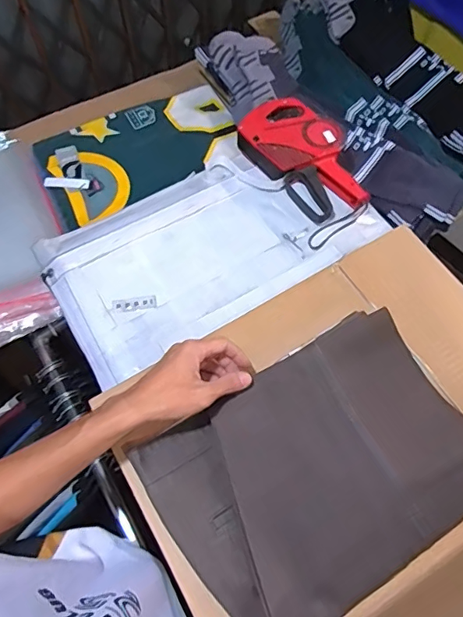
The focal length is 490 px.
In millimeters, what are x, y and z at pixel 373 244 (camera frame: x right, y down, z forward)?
(206, -93, 715)

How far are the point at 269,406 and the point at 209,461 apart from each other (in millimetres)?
94

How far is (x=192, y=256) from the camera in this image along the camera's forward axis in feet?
2.36

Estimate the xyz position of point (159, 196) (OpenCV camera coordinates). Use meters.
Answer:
(-0.112, -0.174, 0.770)

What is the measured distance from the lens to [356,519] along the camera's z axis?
20.26 inches

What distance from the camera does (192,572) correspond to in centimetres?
53.3

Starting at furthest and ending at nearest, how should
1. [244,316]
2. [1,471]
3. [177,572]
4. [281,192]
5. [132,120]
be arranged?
1. [132,120]
2. [281,192]
3. [244,316]
4. [177,572]
5. [1,471]

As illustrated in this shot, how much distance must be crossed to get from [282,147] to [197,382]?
0.41m

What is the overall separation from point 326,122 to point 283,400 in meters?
0.46

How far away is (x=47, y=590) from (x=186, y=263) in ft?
1.45

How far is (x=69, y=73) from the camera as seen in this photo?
5.911ft

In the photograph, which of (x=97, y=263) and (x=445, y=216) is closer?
(x=97, y=263)

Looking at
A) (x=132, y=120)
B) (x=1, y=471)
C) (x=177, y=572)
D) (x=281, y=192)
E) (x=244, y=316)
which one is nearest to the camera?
(x=1, y=471)

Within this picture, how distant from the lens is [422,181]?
82.0 centimetres

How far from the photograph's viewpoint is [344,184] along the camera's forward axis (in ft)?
2.43

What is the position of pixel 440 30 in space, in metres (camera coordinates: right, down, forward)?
(0.546, -0.725, 1.292)

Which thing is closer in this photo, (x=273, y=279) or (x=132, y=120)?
(x=273, y=279)

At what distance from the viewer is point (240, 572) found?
0.52 metres

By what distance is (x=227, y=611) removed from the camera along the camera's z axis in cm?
51.6

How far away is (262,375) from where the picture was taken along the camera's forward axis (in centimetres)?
59.5

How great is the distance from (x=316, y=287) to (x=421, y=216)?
25.6cm

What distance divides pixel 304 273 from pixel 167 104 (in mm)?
479

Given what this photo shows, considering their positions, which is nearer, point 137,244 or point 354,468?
point 354,468
